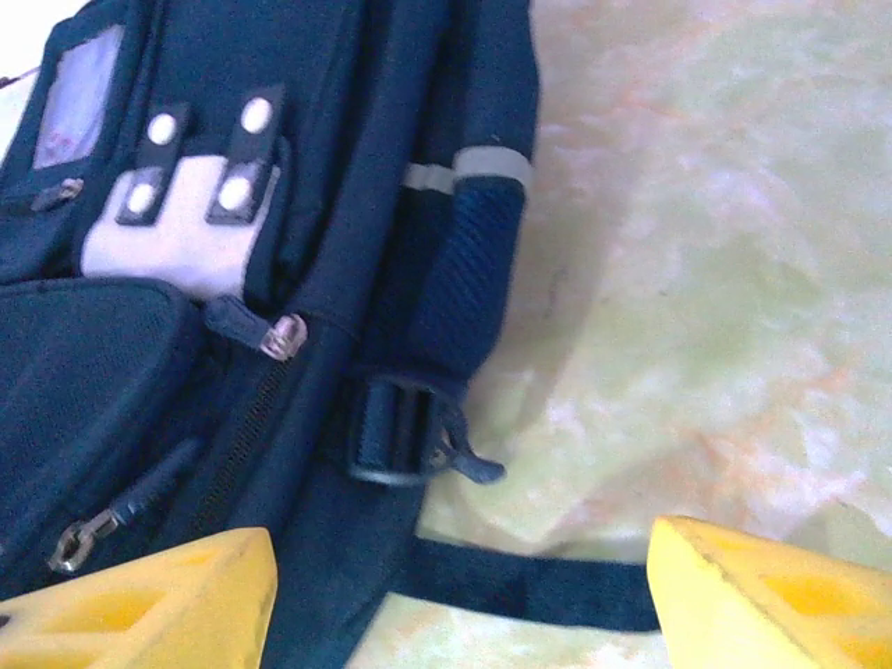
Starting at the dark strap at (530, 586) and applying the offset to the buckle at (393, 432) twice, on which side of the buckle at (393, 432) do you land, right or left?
Left
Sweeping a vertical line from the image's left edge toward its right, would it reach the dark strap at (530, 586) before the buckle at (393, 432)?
No
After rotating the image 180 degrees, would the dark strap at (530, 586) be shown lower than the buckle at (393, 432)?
No
